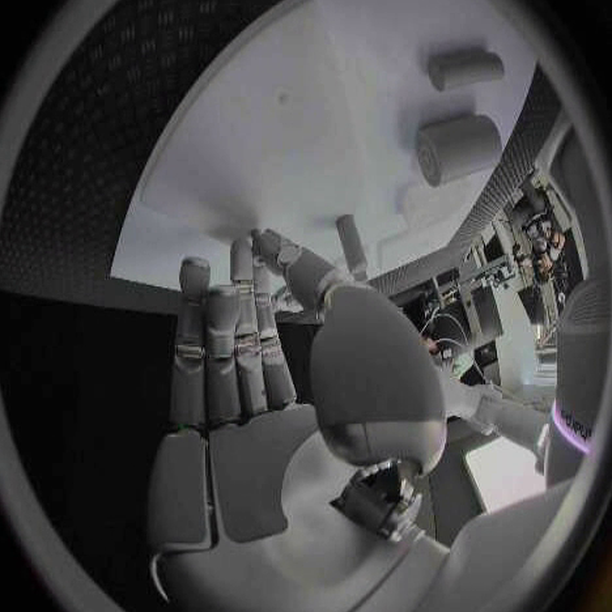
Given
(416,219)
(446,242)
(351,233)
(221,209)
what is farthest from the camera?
(446,242)

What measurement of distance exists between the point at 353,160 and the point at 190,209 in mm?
105

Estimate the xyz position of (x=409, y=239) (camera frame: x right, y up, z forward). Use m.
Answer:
(0.155, 0.078, 0.229)

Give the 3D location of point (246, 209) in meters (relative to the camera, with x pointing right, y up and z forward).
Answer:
(-0.039, 0.051, 0.105)

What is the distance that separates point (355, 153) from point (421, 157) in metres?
0.052

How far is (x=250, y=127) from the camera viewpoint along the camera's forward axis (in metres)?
0.061

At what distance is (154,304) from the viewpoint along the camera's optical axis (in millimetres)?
203

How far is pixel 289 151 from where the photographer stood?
0.079m

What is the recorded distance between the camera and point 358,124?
77 mm

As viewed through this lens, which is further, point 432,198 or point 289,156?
point 432,198

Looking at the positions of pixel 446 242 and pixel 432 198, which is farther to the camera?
pixel 446 242

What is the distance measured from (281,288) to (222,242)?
0.484ft

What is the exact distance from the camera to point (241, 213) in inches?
4.19

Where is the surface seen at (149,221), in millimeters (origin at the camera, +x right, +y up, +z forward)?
(-113, 49, 90)

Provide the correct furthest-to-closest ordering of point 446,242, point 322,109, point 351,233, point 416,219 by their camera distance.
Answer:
point 446,242 → point 416,219 → point 351,233 → point 322,109

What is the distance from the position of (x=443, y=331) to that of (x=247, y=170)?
4.823 feet

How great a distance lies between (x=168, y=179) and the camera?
0.208 ft

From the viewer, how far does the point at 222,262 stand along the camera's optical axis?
6.32 inches

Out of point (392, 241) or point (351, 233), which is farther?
point (392, 241)

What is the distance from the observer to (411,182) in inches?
5.07

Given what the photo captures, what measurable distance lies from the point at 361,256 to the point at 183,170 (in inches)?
4.91

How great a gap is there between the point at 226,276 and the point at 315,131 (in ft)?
0.499

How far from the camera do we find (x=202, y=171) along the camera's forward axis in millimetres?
70
